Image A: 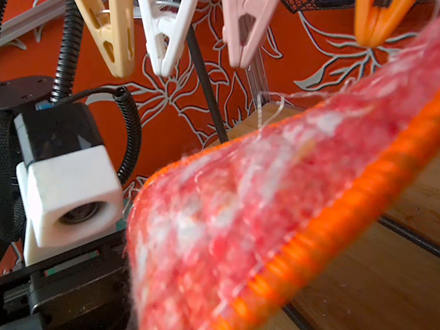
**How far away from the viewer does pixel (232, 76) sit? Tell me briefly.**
Maybe 86cm.

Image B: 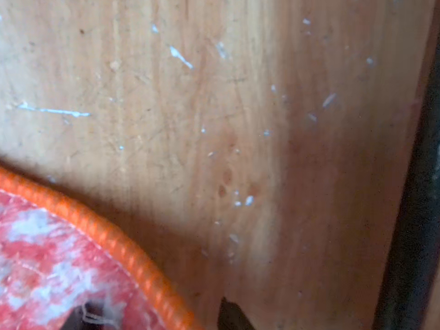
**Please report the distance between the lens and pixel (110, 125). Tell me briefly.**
Pixel (110, 125) sits about 9cm away.

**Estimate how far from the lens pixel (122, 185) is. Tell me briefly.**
Estimated at 10cm.

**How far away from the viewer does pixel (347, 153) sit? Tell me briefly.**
12cm from the camera.

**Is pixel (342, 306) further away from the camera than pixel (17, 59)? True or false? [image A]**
False.

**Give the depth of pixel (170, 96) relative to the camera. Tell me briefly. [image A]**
Approximately 76cm.

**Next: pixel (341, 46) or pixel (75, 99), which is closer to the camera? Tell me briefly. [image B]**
Pixel (75, 99) is closest.

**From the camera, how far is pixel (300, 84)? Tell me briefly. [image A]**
Pixel (300, 84) sits about 80cm away.

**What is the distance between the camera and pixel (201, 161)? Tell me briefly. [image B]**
That's 11cm.

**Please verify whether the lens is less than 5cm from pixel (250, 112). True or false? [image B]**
False.

